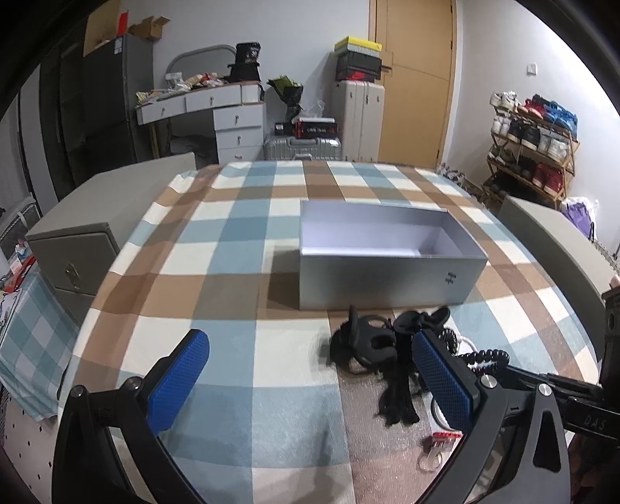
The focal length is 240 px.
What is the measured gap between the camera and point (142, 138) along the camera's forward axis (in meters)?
1.33

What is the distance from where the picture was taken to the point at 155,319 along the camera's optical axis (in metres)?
0.20

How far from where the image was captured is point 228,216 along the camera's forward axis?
1.143 feet

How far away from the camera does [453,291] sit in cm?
20.9

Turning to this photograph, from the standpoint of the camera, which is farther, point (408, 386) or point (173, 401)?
point (408, 386)

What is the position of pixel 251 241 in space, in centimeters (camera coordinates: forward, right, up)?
(29.9, -7.6, 3.0)

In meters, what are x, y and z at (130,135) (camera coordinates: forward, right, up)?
(1.197, -1.343, 0.966)

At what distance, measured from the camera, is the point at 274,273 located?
25.5 centimetres

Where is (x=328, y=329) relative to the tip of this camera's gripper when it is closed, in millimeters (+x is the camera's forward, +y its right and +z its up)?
(72, 16, -21)

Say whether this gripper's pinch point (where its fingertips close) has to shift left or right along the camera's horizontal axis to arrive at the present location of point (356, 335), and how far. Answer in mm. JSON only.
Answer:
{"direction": "right", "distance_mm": 33}

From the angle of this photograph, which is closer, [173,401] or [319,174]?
[173,401]

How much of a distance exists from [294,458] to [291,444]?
0.01m

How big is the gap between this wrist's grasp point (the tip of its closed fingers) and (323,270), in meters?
0.06

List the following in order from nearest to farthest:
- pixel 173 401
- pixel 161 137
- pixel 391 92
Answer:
pixel 173 401 < pixel 161 137 < pixel 391 92

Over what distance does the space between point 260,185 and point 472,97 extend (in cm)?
234.5

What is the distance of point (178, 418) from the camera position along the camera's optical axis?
12.9cm

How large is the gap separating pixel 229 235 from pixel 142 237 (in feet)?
0.49

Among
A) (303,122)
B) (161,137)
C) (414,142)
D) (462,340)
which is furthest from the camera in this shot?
(414,142)

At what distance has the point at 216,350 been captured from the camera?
179 mm

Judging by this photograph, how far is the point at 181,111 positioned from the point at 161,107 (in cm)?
18.0

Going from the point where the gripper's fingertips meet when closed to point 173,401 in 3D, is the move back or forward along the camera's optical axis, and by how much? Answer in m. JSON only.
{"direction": "back", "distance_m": 0.065}

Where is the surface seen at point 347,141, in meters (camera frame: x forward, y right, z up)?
(1.481, 0.258, 0.852)

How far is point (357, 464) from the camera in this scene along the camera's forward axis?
114 millimetres

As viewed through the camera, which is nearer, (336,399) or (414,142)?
(336,399)

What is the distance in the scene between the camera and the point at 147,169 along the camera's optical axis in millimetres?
445

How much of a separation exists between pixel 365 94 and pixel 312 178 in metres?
1.29
